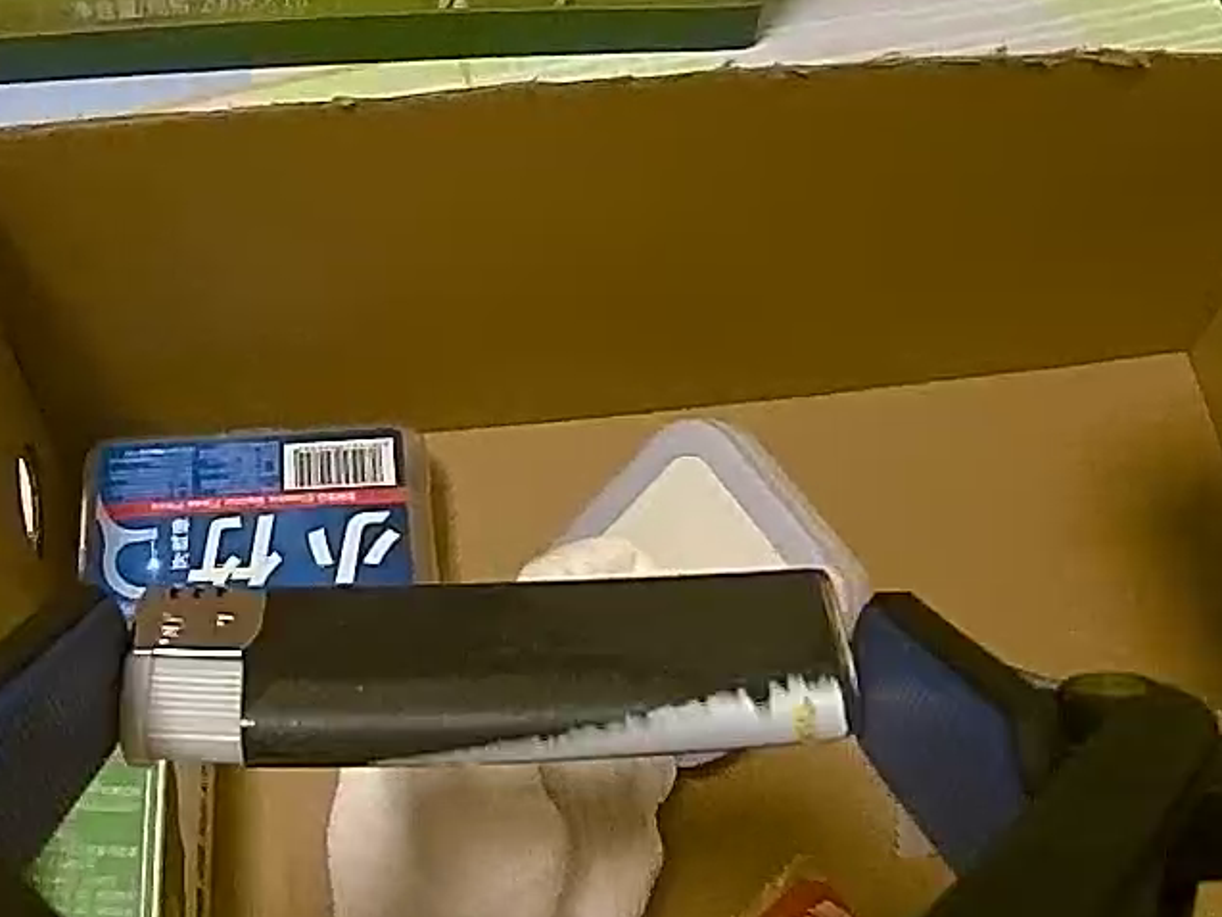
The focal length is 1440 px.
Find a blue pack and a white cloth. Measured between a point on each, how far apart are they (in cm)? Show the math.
Blue pack: pixel (254, 515), depth ≈ 32.7 cm
White cloth: pixel (493, 860), depth ≈ 25.7 cm
Gap across the image ≈ 7.9 cm
Depth gap = 32.7 − 25.7 = 7.0 cm
Total distance = √(gap across the image² + depth gap²) = √(7.9² + 7.0²) = 10.6 cm
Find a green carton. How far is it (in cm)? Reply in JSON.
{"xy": [110, 860], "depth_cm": 25.5}
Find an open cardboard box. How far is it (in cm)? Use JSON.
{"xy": [609, 236], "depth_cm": 31.8}
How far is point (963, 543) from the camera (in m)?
0.359
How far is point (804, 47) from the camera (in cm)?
47.2
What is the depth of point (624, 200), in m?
0.308
